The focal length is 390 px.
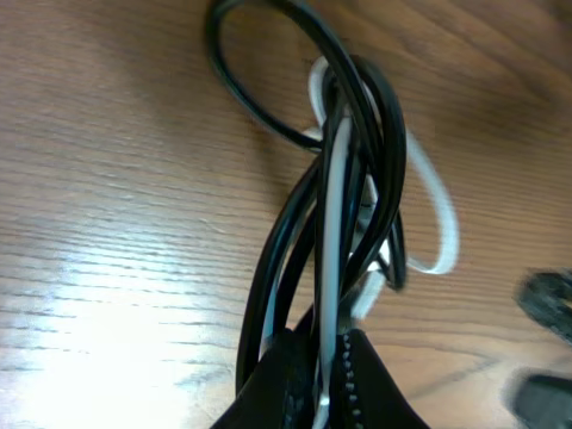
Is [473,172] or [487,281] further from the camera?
[487,281]

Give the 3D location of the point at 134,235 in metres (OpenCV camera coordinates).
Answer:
(-0.069, 0.010, 0.184)

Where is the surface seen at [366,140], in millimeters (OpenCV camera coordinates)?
(18, -16, 84)

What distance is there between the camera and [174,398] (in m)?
0.21

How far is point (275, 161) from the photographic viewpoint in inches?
7.63

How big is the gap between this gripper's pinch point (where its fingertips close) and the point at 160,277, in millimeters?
119

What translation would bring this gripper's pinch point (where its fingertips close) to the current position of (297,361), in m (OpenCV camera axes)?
(-0.006, -0.004, -0.016)

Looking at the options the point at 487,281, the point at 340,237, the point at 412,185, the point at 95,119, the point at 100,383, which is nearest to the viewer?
the point at 340,237

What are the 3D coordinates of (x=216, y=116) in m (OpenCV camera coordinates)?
(-0.031, -0.045, 0.181)

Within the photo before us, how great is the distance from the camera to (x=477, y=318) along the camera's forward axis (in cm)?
25.9

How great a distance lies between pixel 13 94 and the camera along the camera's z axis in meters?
0.16

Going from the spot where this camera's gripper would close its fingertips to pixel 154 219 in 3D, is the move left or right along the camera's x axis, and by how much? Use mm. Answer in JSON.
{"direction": "left", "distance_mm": 69}

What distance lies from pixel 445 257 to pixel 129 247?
0.18 metres

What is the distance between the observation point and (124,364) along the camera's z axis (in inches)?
7.77

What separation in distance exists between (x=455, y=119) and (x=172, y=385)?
21.4cm

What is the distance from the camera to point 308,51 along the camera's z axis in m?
0.18

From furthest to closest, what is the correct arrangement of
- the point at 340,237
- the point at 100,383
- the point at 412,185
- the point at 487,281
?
the point at 487,281
the point at 412,185
the point at 100,383
the point at 340,237

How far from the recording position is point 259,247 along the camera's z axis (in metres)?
0.20

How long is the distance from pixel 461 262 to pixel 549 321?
10.6 cm

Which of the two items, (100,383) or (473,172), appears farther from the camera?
(473,172)

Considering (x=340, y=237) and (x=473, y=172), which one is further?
(x=473, y=172)

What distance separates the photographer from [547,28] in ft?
0.72

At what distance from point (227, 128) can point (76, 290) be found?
10.0cm

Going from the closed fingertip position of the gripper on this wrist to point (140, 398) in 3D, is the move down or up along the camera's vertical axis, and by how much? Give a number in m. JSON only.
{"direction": "down", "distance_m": 0.060}

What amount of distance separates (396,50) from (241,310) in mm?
159

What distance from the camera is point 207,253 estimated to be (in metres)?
0.20

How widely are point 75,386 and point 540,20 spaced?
0.32 meters
